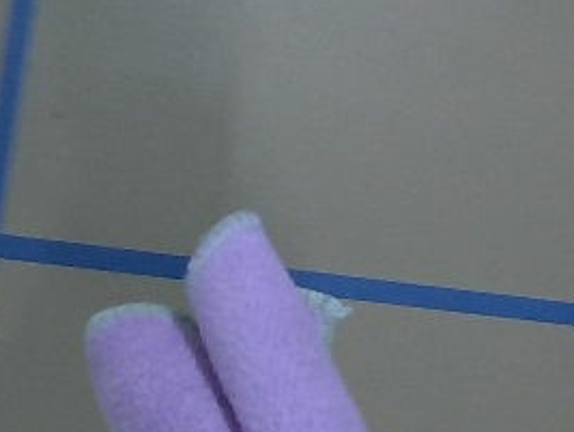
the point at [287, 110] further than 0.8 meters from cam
nope

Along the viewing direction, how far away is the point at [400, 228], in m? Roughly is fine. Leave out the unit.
0.43

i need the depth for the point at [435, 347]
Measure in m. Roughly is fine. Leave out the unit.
0.43

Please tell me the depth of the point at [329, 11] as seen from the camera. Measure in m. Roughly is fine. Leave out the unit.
0.43

